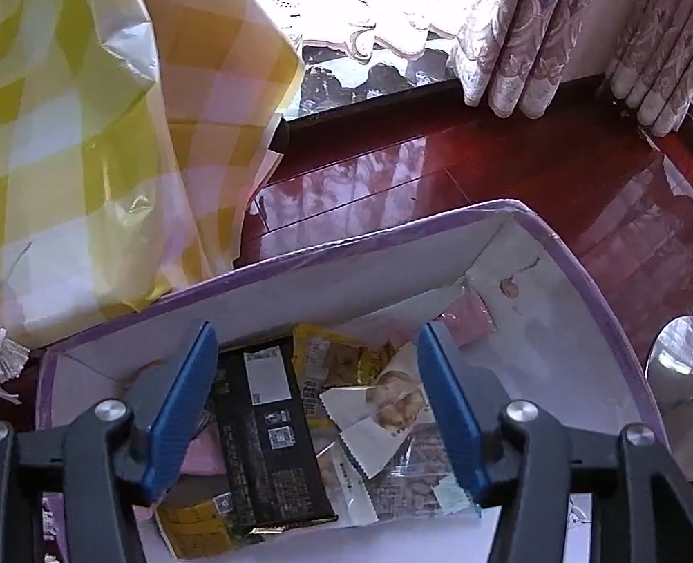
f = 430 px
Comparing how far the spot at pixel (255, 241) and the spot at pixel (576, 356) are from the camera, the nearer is the spot at pixel (576, 356).
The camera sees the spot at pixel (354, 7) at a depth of 0.827 m.
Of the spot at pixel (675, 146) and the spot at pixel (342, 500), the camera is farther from the spot at pixel (675, 146).
